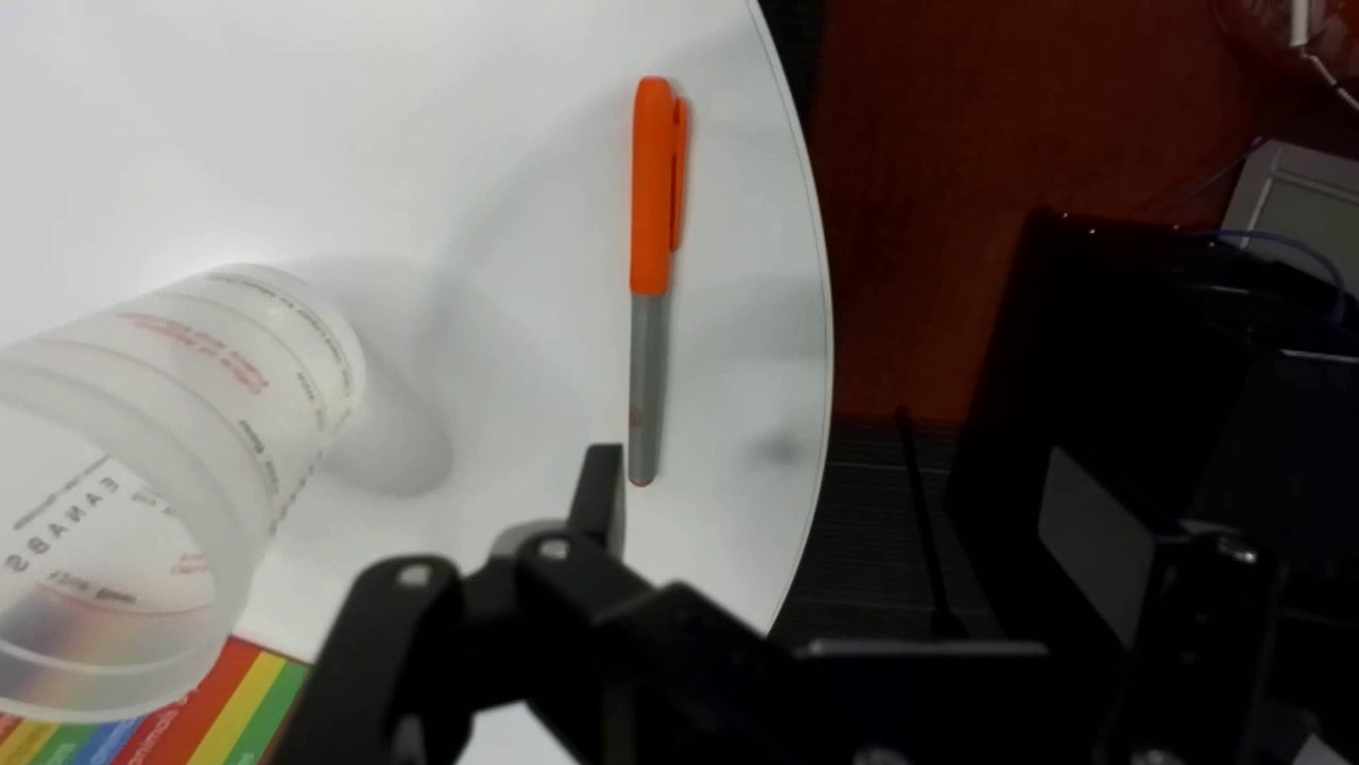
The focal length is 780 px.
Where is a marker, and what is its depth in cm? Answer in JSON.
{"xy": [652, 243], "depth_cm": 24.3}
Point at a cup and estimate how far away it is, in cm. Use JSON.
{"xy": [222, 371], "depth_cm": 19.5}
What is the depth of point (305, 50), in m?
0.229
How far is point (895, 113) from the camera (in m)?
0.973
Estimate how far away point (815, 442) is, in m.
0.290
